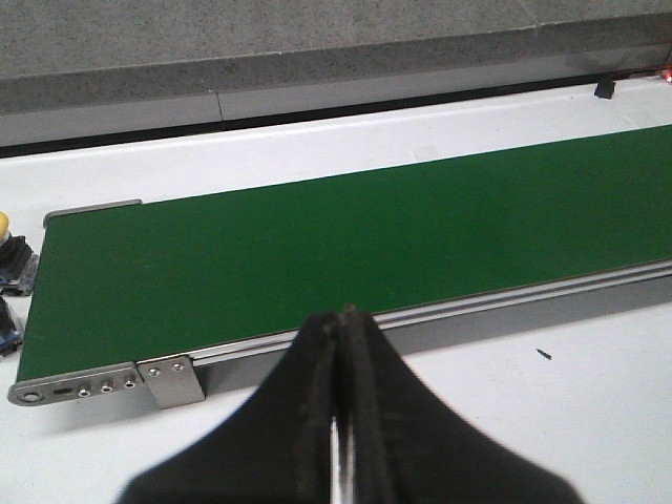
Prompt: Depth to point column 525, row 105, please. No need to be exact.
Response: Roughly 65 cm.

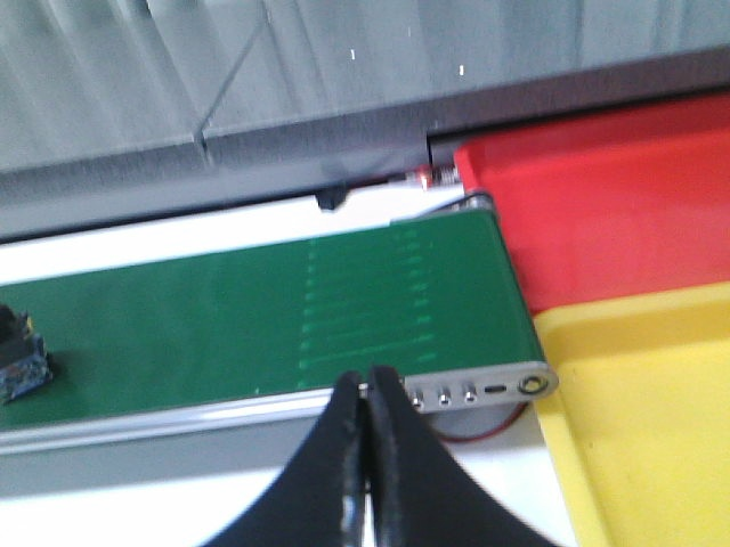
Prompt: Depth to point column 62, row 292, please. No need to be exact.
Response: Roughly 44 cm.

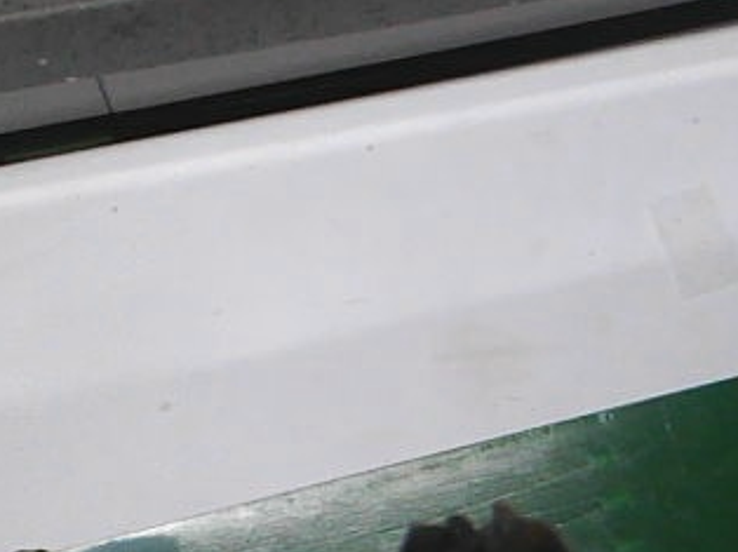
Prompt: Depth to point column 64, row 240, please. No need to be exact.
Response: Roughly 47 cm.

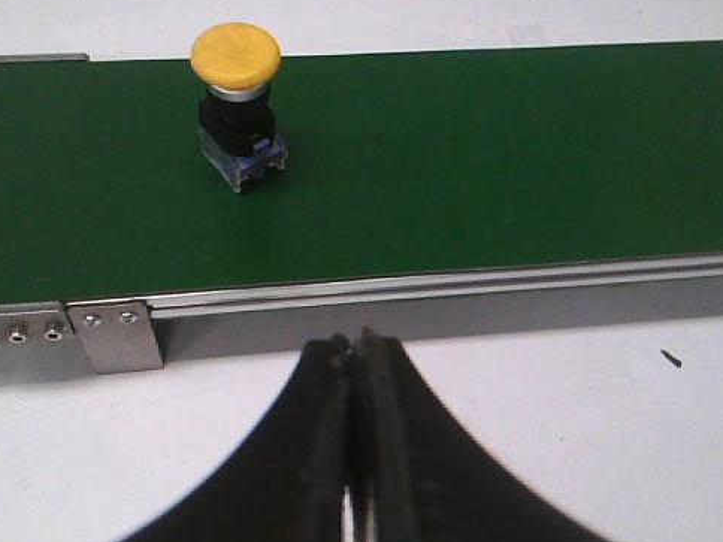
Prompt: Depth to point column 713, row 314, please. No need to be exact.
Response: Roughly 43 cm.

